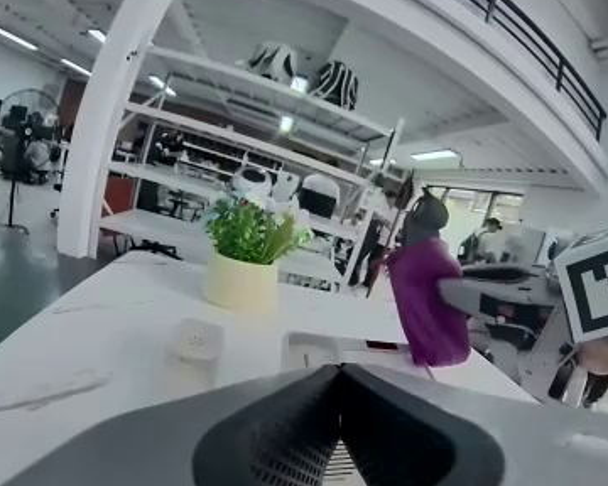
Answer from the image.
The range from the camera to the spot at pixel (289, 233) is 15.7 in.
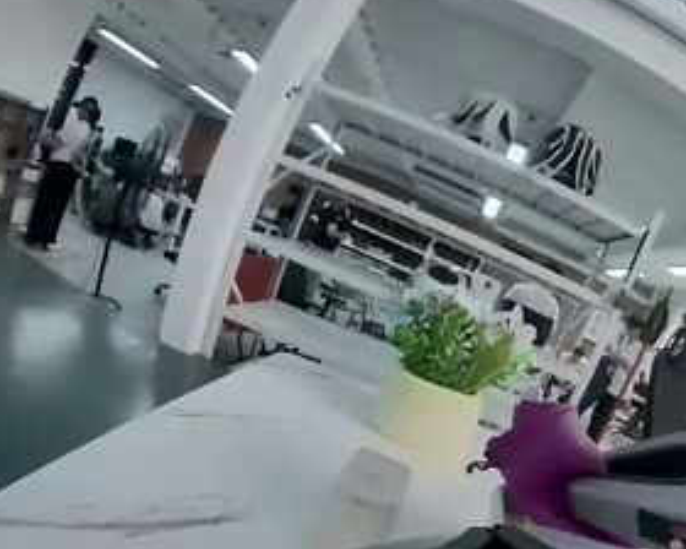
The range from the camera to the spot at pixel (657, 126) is 72.7 in.
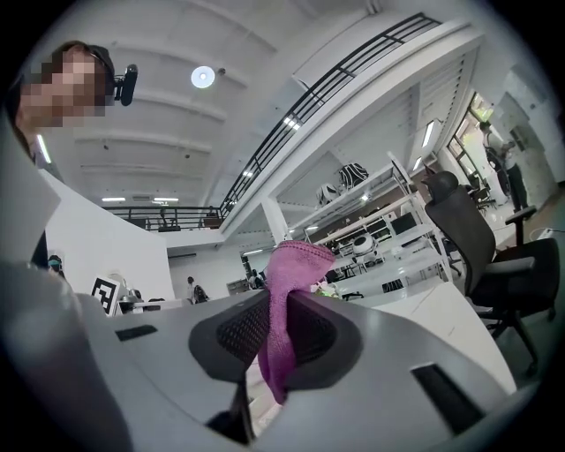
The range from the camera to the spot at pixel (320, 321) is 2.6 in.
